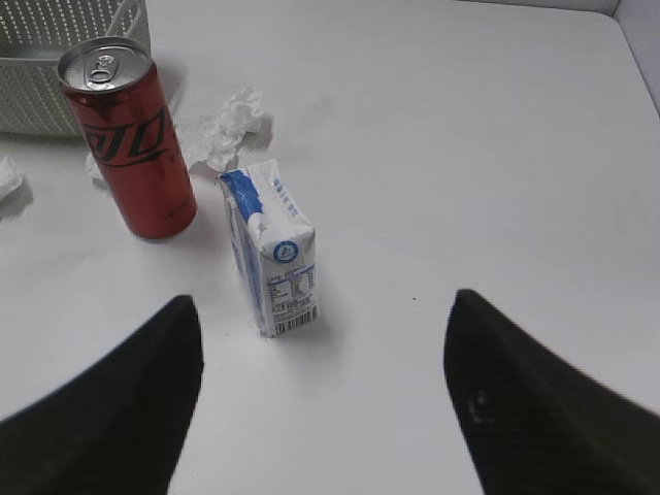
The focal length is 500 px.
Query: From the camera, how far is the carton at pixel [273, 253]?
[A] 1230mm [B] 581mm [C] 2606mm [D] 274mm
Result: D
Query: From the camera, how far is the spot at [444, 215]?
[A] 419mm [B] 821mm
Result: A
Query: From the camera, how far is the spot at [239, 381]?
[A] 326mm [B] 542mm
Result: A
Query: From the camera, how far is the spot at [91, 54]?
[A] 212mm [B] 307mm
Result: B
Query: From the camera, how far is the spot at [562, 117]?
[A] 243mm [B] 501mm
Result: B
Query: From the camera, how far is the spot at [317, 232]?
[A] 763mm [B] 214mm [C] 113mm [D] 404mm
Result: D
